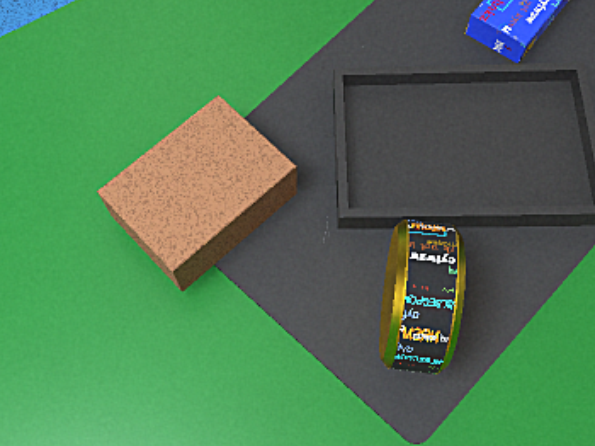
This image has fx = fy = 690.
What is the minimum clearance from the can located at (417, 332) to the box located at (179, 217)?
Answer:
7 cm.
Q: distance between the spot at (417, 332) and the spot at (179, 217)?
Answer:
16 cm.
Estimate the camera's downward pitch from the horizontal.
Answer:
66°.
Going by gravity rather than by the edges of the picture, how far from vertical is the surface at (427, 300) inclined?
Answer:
68°.
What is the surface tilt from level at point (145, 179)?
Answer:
0°.
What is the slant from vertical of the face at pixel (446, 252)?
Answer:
74°.
